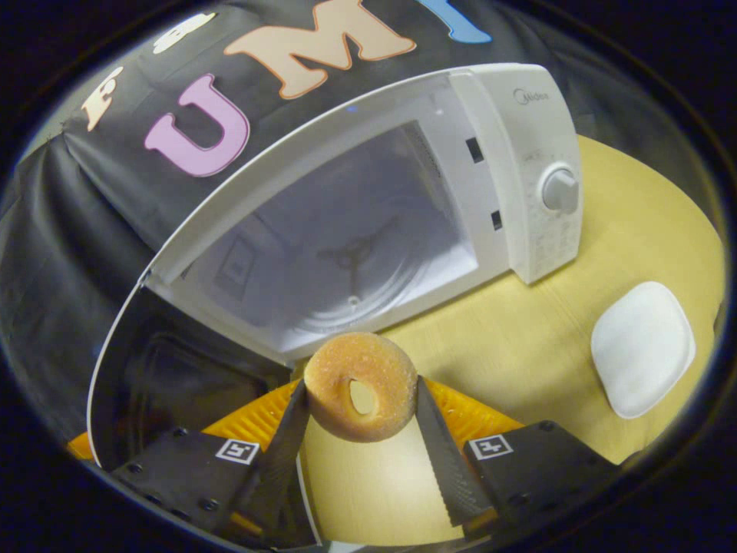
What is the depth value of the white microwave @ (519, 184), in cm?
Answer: 14.4 cm
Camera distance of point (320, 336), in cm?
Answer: 29.6 cm
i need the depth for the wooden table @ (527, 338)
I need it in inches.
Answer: 8.2 in
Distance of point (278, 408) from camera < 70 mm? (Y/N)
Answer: N
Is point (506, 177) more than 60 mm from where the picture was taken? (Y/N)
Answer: Y
